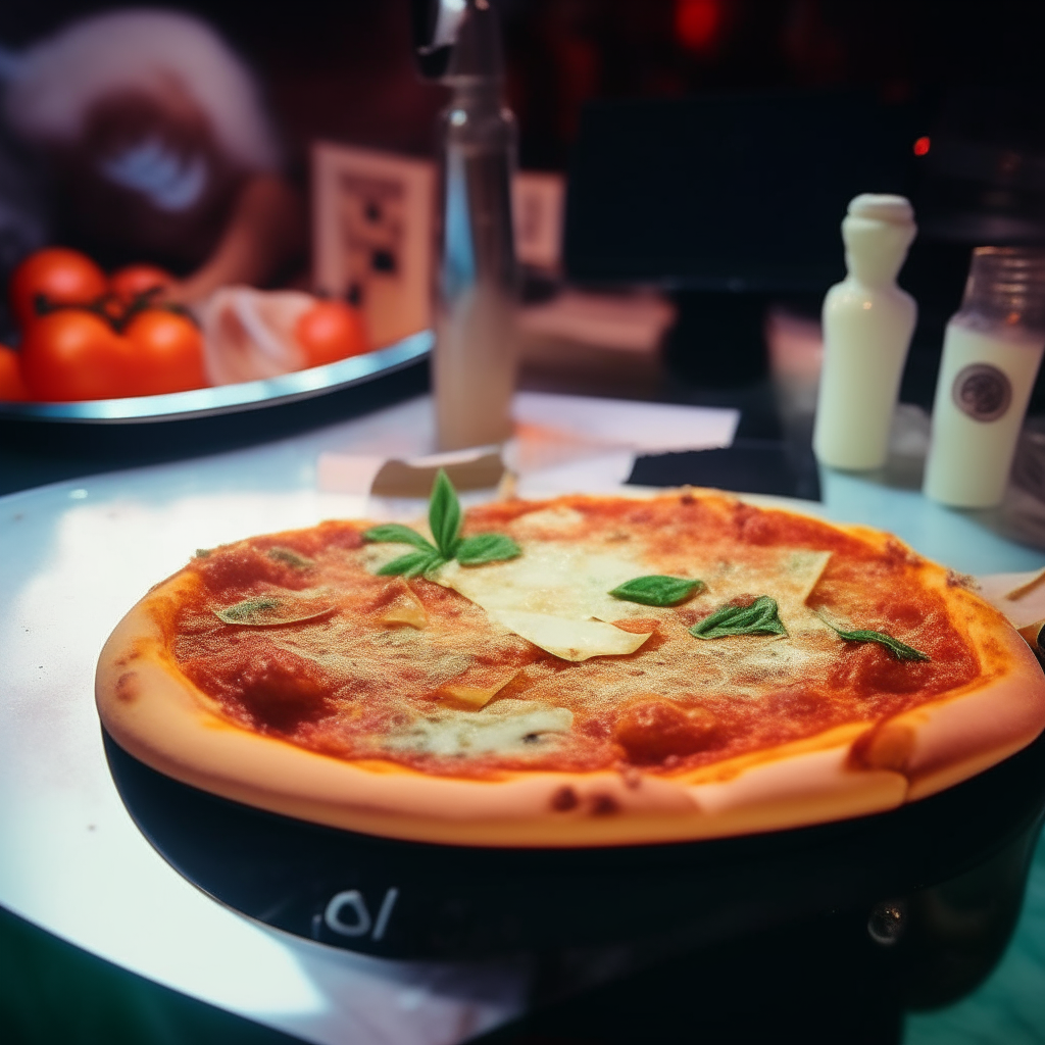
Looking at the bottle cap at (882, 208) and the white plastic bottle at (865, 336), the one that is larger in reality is the white plastic bottle.
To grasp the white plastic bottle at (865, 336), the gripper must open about 4.7 centimeters.
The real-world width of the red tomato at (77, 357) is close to 6.9 centimeters.
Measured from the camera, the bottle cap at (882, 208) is 86.0 centimeters away.
